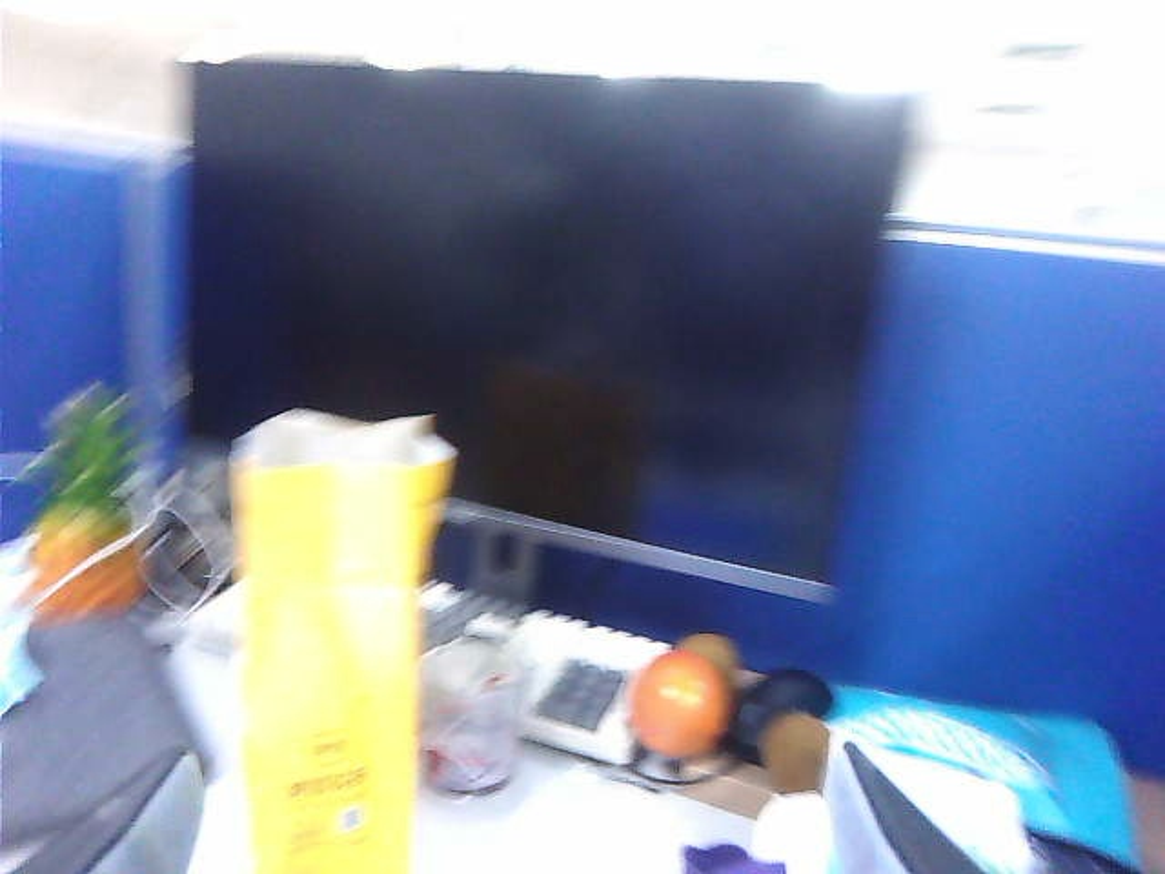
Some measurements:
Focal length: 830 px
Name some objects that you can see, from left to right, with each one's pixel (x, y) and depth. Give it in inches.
blue plastic package: [19, 672], 25.7 in
pineapple plush toy: [88, 463], 30.5 in
gray cloth: [104, 711], 25.5 in
yellow paper bag: [337, 519], 17.5 in
clear glass cup: [472, 689], 27.1 in
white keyboard: [579, 672], 28.5 in
black monitor: [638, 310], 24.6 in
orange ball: [679, 701], 24.8 in
brown ball: [719, 650], 28.3 in
black ball: [785, 691], 25.6 in
brown ball: [794, 745], 23.2 in
blue plastic package: [1065, 774], 24.3 in

